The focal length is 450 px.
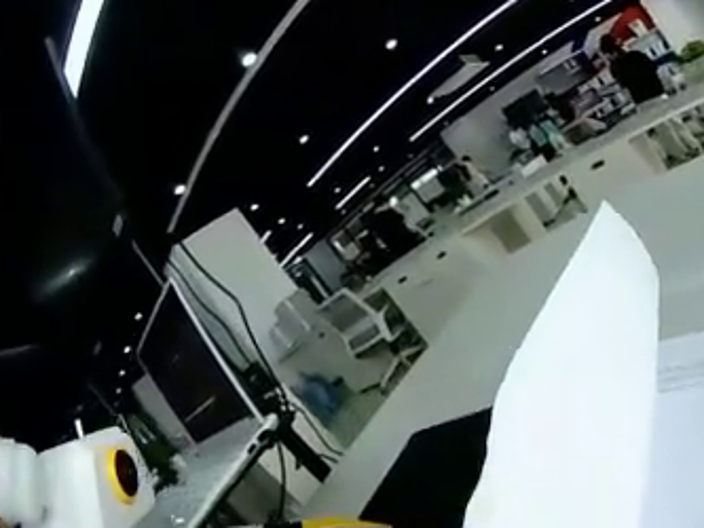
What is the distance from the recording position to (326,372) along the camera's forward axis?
3.932 metres

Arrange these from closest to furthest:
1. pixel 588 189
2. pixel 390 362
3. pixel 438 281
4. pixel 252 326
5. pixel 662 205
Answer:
pixel 662 205 < pixel 588 189 < pixel 438 281 < pixel 390 362 < pixel 252 326

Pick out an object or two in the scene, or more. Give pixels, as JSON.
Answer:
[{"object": "page", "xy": [580, 391]}]

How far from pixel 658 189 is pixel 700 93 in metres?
1.818

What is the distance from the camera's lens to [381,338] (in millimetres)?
3281

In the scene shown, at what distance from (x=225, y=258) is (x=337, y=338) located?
70.05 inches

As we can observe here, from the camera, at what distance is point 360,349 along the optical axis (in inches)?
135.65

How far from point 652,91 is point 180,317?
4420mm

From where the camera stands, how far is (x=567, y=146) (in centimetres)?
316.0

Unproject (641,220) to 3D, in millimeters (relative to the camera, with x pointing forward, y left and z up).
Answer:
(654, -488, 97)

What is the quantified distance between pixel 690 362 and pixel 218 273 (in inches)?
181.02

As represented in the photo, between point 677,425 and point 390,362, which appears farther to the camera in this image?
point 390,362

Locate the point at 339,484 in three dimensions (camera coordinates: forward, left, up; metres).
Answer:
(0.582, 0.029, -0.310)

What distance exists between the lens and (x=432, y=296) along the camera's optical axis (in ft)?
9.424

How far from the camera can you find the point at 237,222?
16.522 feet

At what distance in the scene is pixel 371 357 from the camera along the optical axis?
3516 millimetres

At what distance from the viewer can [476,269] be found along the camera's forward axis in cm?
267.5

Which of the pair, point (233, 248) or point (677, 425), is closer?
point (677, 425)
